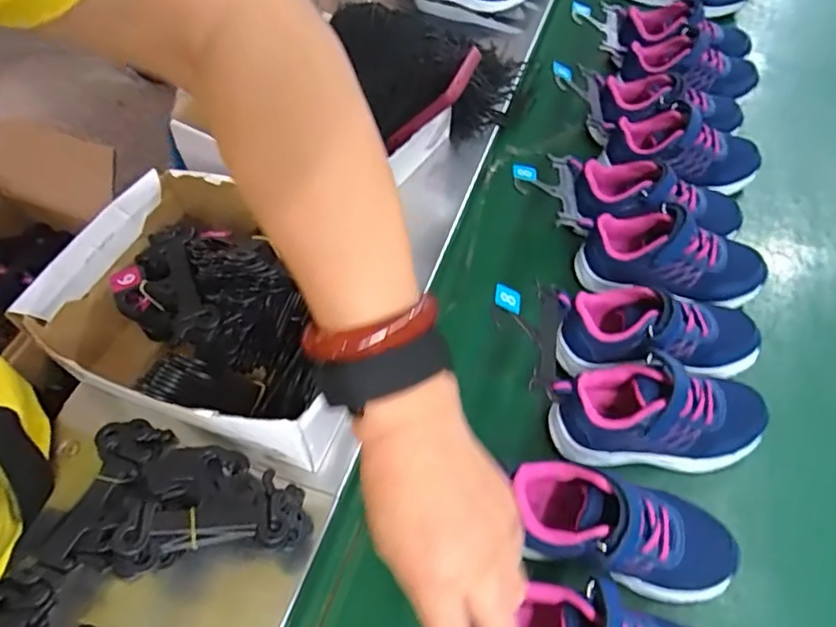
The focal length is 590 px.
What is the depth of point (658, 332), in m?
0.47
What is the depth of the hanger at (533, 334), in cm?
45.7
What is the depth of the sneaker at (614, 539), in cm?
41.6
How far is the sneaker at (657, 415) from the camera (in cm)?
47.2
